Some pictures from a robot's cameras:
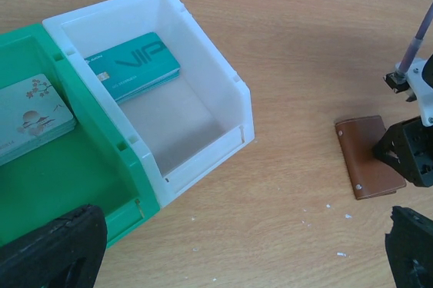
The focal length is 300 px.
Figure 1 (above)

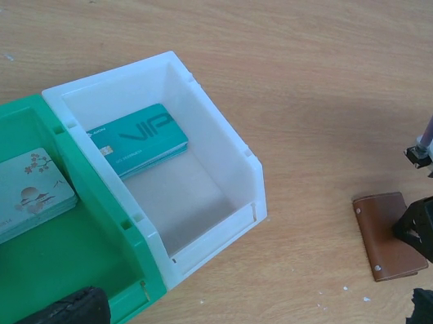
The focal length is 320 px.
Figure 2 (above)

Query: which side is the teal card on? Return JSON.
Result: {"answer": "left"}
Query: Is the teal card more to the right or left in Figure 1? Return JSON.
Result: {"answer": "left"}
